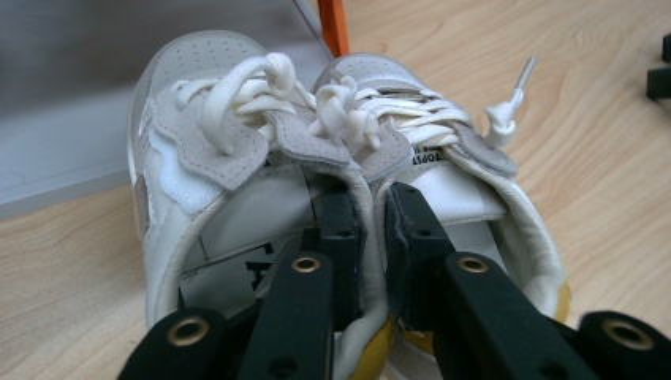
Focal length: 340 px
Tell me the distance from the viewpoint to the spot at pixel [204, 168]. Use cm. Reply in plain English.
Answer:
Seen from the camera, the spot at pixel [204, 168] lies at a depth of 8.5 cm.
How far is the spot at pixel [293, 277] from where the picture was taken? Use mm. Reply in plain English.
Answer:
In camera coordinates, the spot at pixel [293, 277] has a depth of 66 mm.
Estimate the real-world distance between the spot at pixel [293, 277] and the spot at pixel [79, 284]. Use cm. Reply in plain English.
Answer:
The distance from the spot at pixel [293, 277] to the spot at pixel [79, 284] is 16.6 cm.
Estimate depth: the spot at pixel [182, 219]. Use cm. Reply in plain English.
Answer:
Measured from the camera, the spot at pixel [182, 219] is 8.1 cm away.
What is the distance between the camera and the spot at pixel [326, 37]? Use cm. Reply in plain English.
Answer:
In this image, the depth of the spot at pixel [326, 37] is roughly 25.4 cm.
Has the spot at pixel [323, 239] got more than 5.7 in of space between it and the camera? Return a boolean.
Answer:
False
